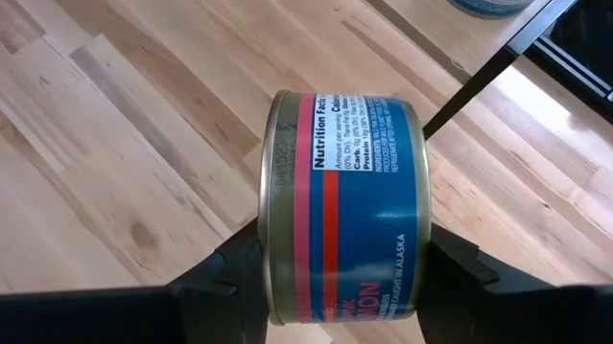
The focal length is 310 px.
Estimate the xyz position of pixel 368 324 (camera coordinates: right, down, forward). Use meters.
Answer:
(0.060, 0.147, 0.298)

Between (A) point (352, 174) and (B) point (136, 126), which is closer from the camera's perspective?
(A) point (352, 174)

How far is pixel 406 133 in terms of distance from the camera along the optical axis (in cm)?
9.0

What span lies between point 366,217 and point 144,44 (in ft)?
1.270

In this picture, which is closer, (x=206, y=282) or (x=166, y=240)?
(x=206, y=282)

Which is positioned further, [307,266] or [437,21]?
[437,21]

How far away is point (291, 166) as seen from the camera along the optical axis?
0.083 m

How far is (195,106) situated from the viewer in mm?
348

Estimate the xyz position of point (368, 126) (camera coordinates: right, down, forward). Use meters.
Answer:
(0.018, -0.013, 0.090)

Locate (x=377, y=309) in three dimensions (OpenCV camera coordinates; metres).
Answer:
(0.020, 0.039, 0.088)

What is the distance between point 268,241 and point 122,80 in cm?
35.7

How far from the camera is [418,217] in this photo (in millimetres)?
81

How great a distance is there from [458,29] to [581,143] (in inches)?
10.75

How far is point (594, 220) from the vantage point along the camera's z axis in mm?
337

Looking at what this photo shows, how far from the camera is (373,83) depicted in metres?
0.367

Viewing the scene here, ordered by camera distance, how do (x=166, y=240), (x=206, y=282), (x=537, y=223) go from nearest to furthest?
(x=206, y=282) < (x=166, y=240) < (x=537, y=223)

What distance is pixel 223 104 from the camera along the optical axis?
350mm

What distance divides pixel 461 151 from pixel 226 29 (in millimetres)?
314

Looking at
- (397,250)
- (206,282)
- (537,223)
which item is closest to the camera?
(206,282)

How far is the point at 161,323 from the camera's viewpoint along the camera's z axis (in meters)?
0.036

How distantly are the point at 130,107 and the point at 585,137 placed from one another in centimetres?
53.1

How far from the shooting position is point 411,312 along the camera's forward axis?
0.091 meters

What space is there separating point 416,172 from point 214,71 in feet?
1.083
